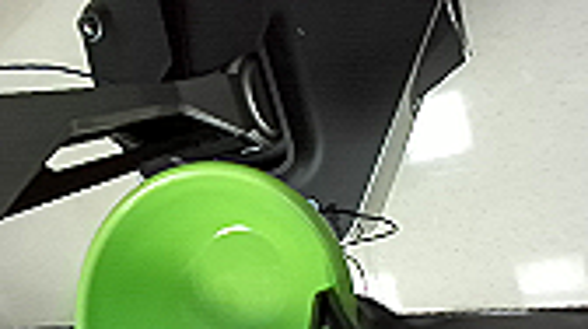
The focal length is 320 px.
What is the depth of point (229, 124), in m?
0.374
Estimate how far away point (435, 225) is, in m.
0.734
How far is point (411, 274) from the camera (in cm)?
79.0
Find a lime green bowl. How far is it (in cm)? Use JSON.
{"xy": [211, 253], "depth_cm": 18.7}
